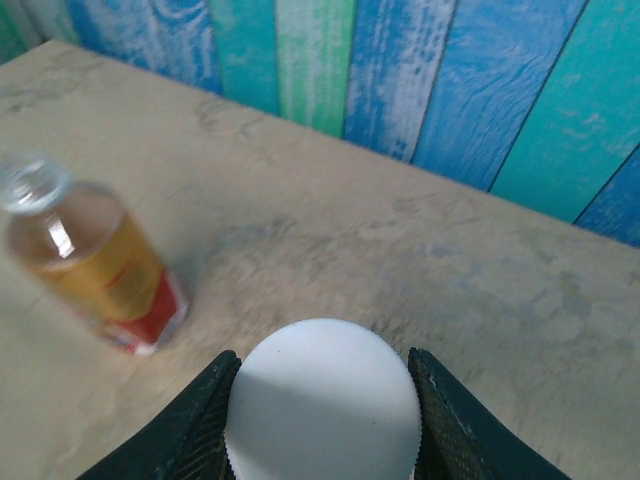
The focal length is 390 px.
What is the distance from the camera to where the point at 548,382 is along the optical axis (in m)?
0.313

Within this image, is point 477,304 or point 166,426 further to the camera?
point 477,304

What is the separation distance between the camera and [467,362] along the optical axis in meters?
0.322

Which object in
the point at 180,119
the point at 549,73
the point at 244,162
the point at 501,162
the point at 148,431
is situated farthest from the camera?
the point at 180,119

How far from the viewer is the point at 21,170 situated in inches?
7.82

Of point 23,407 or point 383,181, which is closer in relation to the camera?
point 23,407

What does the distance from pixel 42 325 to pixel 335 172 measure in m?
0.320

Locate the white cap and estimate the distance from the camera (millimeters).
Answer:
[322,403], 80 millimeters

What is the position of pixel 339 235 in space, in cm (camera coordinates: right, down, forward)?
(2.0, -0.2, 39.7)

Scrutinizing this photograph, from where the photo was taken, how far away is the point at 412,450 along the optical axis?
0.077 metres

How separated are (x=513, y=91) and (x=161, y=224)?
368mm

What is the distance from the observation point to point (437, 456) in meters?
0.077

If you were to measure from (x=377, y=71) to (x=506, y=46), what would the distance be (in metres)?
0.129

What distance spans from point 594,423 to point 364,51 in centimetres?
39.1

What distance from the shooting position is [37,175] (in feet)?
0.656

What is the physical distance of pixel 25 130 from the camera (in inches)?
19.18

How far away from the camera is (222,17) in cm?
46.6

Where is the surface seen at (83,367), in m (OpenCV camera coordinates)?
(-0.192, 0.105, 0.315)
